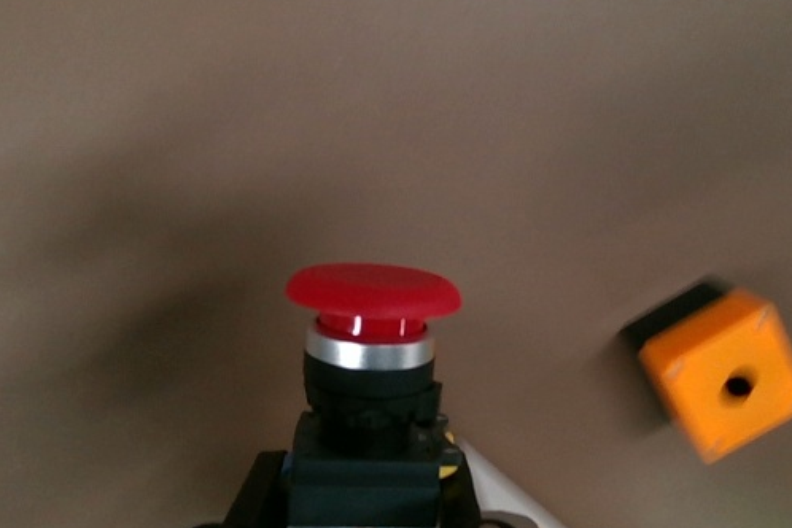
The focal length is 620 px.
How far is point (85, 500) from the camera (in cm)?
41.6
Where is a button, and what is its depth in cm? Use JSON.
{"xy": [371, 290], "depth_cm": 12.8}
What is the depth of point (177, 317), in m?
0.389
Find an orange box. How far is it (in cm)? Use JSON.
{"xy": [719, 372], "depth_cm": 36.8}
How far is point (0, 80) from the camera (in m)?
0.342
